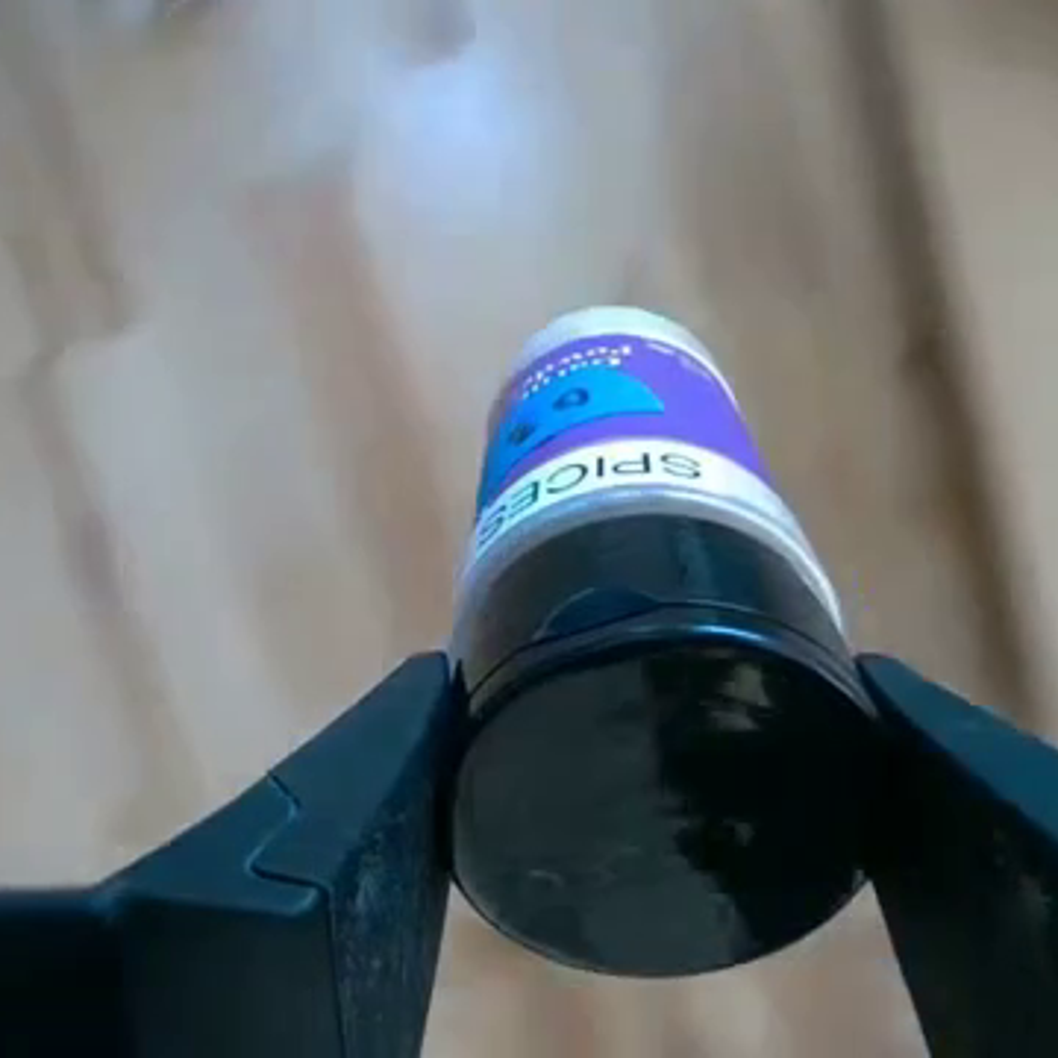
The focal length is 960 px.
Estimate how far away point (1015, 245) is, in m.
0.285
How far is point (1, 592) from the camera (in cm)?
30.6
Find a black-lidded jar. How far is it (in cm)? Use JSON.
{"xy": [659, 780], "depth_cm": 8.5}
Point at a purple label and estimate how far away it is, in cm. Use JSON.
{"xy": [615, 386], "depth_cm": 12.3}
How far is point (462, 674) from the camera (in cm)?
9.3
